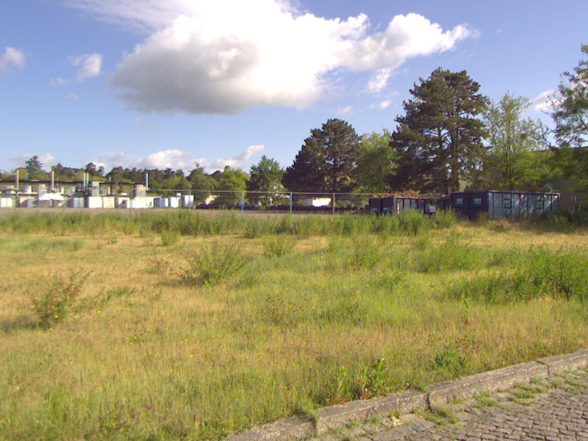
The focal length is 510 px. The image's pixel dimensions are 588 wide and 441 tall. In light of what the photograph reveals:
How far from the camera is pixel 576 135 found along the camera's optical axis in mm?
27019

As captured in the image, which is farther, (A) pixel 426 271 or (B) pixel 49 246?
(B) pixel 49 246

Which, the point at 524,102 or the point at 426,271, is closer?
the point at 426,271

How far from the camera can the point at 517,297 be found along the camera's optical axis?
23.1ft

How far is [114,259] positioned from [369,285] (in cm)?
629

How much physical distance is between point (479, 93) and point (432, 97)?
8.38 m

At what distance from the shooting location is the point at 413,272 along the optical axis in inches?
374

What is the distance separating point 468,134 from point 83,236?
55.0 metres

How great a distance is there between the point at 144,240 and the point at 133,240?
0.89 metres

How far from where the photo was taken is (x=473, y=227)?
2158 cm

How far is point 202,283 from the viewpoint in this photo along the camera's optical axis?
8.53m

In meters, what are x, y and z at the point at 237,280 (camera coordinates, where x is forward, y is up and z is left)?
(8.95, -1.01, 0.99)

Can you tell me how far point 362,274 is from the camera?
861 cm

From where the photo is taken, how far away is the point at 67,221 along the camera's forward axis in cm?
2041

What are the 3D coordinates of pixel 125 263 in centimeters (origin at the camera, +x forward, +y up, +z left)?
(1102, -90, 364)

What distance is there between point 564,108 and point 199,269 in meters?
26.0

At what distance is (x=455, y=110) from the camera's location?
6914 cm

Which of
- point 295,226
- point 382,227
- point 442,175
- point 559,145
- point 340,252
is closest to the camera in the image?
point 340,252

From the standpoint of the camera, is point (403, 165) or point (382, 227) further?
point (403, 165)

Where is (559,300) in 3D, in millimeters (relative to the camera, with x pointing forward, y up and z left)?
(6887, -1020, -3564)

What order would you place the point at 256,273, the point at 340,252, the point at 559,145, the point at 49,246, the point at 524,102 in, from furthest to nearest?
the point at 524,102
the point at 559,145
the point at 49,246
the point at 340,252
the point at 256,273

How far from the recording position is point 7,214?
24.1m

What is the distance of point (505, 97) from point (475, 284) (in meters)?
61.9
